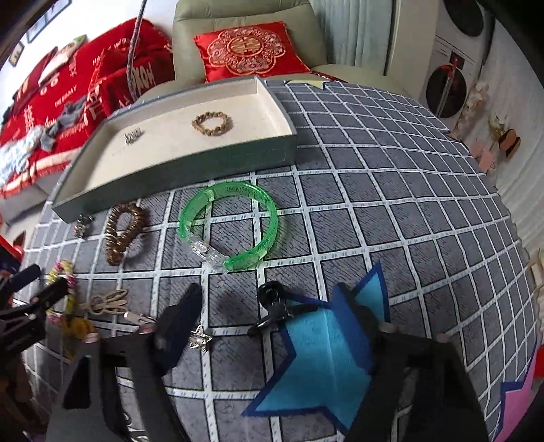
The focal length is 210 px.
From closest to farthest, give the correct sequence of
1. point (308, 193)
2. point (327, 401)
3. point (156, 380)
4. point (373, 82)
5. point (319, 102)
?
point (156, 380), point (327, 401), point (308, 193), point (319, 102), point (373, 82)

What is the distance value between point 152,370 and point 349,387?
0.370 feet

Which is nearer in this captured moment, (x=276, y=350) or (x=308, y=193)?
(x=276, y=350)

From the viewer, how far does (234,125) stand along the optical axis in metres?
0.239

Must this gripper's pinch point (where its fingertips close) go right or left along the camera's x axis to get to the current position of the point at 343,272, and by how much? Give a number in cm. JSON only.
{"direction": "right", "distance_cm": 5.3}

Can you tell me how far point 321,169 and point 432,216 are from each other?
0.125 meters

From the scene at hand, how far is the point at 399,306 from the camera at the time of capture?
0.399 feet

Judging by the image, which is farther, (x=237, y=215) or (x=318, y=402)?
(x=237, y=215)

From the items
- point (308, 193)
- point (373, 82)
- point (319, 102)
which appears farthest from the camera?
point (373, 82)

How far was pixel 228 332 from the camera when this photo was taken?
0.395 ft

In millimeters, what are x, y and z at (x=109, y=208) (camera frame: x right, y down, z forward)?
(-172, -26, 181)

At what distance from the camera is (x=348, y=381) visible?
99 millimetres

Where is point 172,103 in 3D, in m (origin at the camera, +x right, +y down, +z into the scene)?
(-0.159, -0.218, 0.279)

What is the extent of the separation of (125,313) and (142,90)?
1.103 meters

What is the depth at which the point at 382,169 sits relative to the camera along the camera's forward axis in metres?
0.194

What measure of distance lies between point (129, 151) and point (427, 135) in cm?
46.4

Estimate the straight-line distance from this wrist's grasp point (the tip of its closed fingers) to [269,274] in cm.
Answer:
1.4

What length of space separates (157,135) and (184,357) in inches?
10.85

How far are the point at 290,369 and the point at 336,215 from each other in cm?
12.0

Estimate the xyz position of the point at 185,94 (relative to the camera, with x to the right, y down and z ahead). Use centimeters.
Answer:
(-13.4, -22.8, 27.2)

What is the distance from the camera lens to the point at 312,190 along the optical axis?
0.179 m

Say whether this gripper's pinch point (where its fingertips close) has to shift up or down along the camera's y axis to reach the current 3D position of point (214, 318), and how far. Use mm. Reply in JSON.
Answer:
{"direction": "down", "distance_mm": 19}

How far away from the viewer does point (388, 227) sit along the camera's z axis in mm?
156

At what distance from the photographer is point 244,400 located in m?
0.096

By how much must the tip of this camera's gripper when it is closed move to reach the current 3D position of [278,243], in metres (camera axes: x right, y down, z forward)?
(0.008, -0.028, 0.023)

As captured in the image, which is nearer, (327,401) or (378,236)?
(327,401)

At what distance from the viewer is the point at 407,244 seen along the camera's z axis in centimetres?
14.6
